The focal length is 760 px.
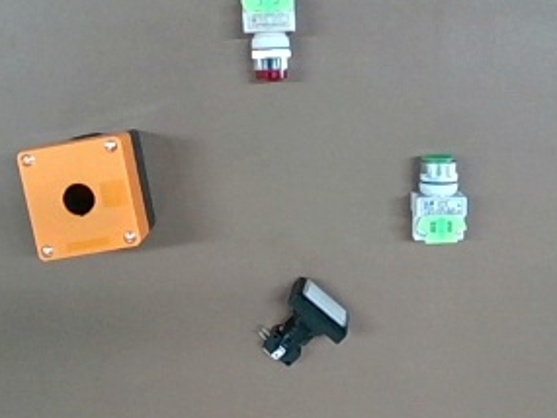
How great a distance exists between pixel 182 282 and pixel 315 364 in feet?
0.40

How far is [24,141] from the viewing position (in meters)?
0.57

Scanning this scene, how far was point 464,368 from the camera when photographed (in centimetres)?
60.3

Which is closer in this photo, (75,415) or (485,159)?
(485,159)

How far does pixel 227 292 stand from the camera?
1.946ft

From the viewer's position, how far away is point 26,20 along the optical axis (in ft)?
1.82

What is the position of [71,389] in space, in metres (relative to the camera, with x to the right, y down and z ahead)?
(-0.162, 0.142, 0.609)

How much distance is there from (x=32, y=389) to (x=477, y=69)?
1.396 ft

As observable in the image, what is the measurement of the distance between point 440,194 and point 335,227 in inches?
3.35

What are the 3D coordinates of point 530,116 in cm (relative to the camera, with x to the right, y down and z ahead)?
(19.1, -7.0, 56.5)

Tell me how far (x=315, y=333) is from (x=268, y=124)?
0.533 ft

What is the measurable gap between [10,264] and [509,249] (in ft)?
1.26

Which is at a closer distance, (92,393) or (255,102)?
(255,102)

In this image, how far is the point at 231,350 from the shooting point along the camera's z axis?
0.60 m

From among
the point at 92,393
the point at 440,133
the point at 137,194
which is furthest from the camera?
the point at 92,393

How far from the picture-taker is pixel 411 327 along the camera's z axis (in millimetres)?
597

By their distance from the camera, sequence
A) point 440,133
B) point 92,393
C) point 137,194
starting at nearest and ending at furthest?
point 137,194
point 440,133
point 92,393

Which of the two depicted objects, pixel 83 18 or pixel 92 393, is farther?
pixel 92 393

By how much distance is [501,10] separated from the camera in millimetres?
550

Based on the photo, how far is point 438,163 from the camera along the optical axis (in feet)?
1.81

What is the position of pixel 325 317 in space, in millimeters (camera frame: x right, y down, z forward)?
(35, 80, 565)

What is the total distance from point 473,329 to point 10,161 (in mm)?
379

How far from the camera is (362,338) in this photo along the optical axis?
23.59 inches
